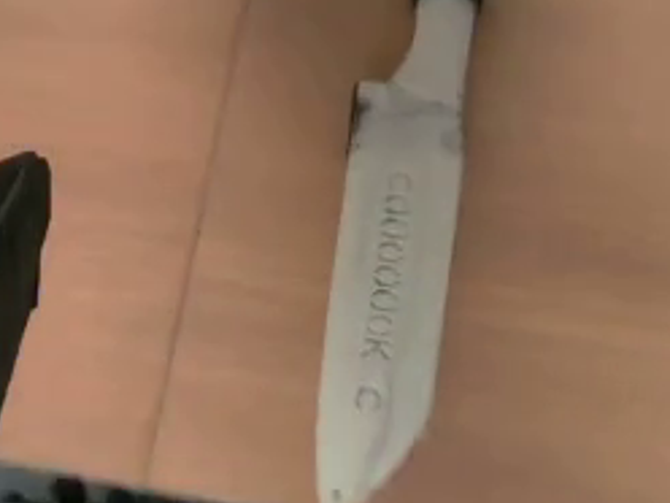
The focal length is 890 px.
**What is the distance between the camera and the point at (414,482)? In cm, please. No need to be exact.**
I'd estimate 32cm.

**Can you tell how far the point at (136,471) is from the camera? In cm, please. No need to be exact.**
The camera is 33cm from the point at (136,471).

**What's the length of the vector from the point at (104,374) to the point at (503,425)? In cm, please. No need to be exact.**
Looks like 15cm.

**How far is it from the point at (636,312) over to the point at (414,482)? In cm, please. No need to be exact.**
I get 10cm.

